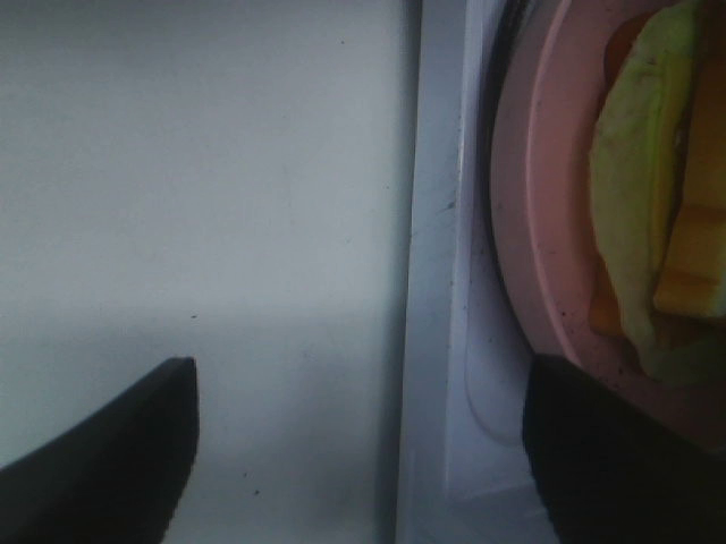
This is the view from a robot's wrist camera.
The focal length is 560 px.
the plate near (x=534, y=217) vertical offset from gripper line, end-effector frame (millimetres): up by 20
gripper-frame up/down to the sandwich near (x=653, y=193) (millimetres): up by 15
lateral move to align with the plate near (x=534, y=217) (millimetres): right by 53
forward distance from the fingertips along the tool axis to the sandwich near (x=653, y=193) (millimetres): 108
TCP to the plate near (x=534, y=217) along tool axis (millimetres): 61
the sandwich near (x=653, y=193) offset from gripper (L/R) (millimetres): right by 113
